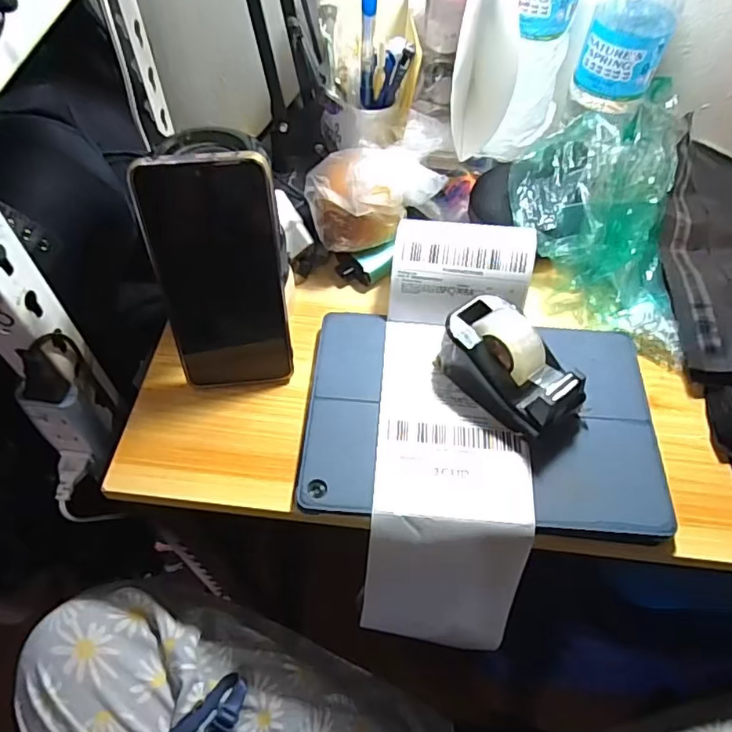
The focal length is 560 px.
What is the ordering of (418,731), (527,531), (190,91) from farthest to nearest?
(190,91), (418,731), (527,531)

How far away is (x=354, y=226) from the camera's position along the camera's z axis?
439 mm

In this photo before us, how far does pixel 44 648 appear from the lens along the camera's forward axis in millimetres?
378

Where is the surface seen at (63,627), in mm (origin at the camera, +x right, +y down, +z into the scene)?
(-207, 179, 381)

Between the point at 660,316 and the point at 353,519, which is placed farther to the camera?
the point at 660,316

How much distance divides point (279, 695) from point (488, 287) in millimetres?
335

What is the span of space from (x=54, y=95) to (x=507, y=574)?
1.544 ft

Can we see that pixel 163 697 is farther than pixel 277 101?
No

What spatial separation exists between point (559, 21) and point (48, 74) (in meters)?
0.381

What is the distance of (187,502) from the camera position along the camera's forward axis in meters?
0.363

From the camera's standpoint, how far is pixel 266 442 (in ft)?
1.287

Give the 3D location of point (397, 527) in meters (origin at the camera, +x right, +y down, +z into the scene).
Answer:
(0.020, 0.101, 0.348)

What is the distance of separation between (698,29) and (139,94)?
46.7 cm

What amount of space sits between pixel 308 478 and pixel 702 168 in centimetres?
45.2

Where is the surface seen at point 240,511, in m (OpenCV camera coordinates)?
(-0.082, 0.095, 0.365)

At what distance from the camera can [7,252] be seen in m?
0.319

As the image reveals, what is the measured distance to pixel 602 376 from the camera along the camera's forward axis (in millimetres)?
405

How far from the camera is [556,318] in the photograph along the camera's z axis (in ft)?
1.502

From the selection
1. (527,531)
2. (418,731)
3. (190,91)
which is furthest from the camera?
(190,91)

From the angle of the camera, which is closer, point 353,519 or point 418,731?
point 353,519

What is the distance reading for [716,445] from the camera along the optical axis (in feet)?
1.286

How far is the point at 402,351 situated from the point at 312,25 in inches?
10.30

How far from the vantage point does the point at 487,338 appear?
1.228 ft
